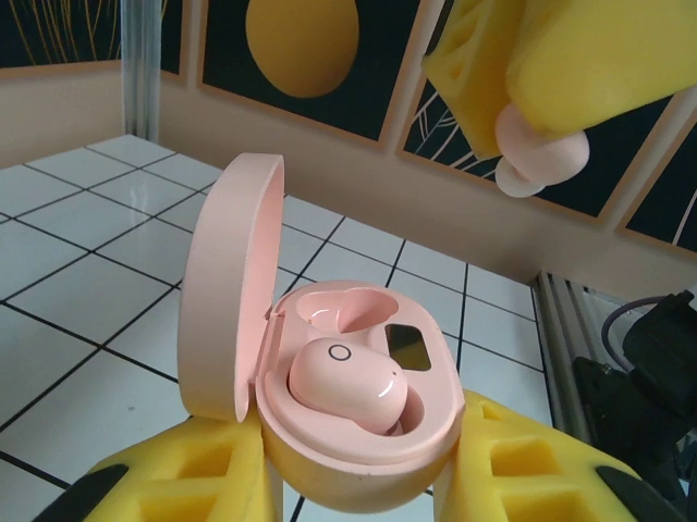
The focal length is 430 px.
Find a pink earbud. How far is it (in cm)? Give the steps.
Location: (340, 377)
Opposite edges: (294, 360), (404, 403)
Size in pixels = √((404 - 294)² + (403 - 360)²) = 118 px
True size ≈ 2.0 cm
Distance = focal length · true size / size in pixels = 430 · 2.0 / 118 = 7.3 cm
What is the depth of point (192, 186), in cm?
62.7
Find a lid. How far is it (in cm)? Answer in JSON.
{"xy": [233, 252], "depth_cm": 6.4}
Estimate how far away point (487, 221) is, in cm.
68.4
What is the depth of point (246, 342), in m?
0.080
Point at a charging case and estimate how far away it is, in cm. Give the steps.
Location: (346, 464)
Opposite edges: (193, 239), (426, 487)
Size in pixels = √((426 - 193)² + (487 - 239)²) = 340 px
True size ≈ 5.5 cm
Distance = focal length · true size / size in pixels = 430 · 5.5 / 340 = 7.0 cm
